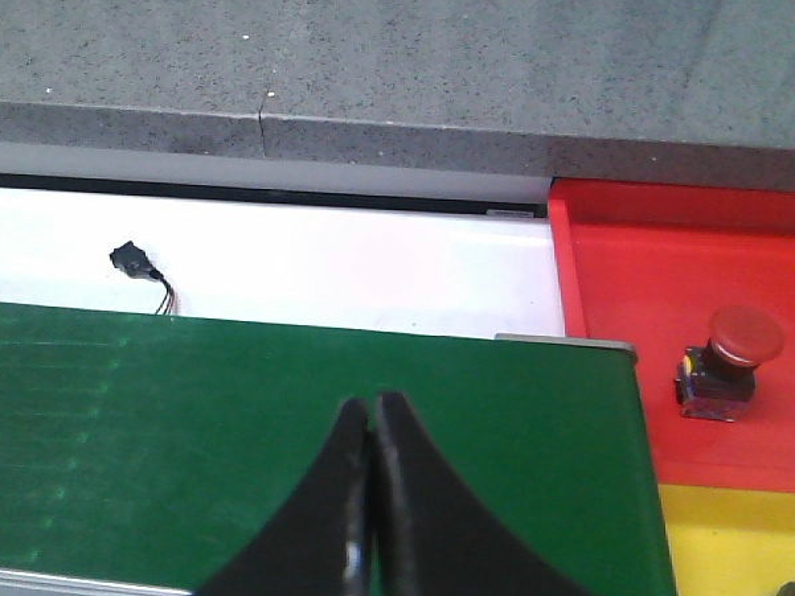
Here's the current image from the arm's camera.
Operator check: the yellow tray near [732, 535] left or right of TCP?
Right, no doubt.
what's the forward distance to the small black connector near [128, 258] from the fingertips along the gripper's axis
Around 36.8 cm to go.
I need the distance from the fingertips to the red tray near [652, 257].
approx 43.3 cm
